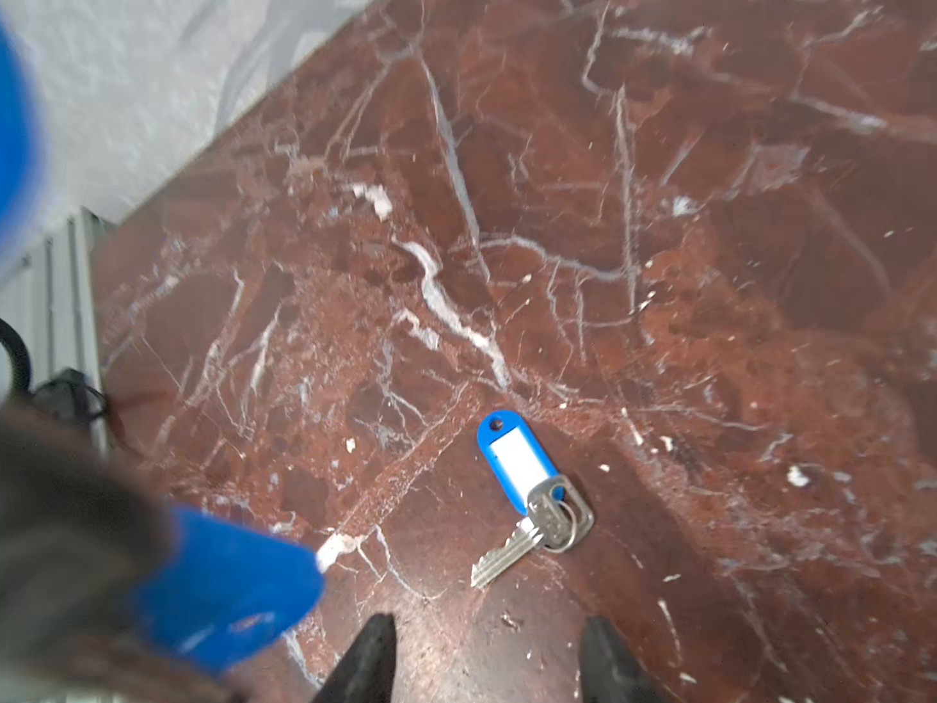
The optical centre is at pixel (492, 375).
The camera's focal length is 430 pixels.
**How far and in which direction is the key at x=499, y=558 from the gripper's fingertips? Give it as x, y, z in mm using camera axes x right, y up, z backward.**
8, -13, -77

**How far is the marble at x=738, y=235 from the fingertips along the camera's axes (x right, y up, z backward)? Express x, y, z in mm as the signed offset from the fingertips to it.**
115, 113, -97

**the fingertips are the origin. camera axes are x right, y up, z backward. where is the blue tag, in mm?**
16, 23, -89

